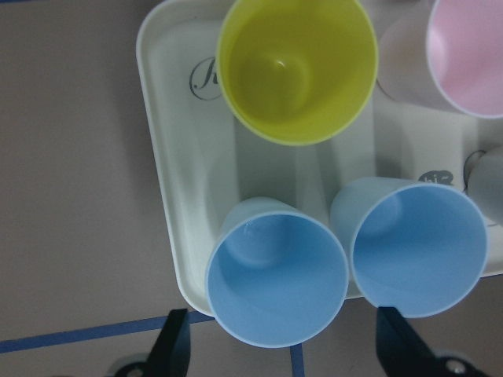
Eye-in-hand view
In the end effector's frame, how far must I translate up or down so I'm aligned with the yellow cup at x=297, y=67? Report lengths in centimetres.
up by 13.1
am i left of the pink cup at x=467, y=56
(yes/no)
yes
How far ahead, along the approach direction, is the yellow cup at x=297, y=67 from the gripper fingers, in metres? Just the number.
0.099
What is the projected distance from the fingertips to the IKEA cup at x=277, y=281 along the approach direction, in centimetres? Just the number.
9.0
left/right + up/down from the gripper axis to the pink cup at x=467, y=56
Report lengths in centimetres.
right by 12.9; up by 13.7
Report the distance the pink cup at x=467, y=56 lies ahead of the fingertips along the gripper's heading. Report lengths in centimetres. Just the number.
9.4
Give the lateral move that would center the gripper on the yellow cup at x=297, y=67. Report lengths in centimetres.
right by 1.7
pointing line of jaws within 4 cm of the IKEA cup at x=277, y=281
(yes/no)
yes
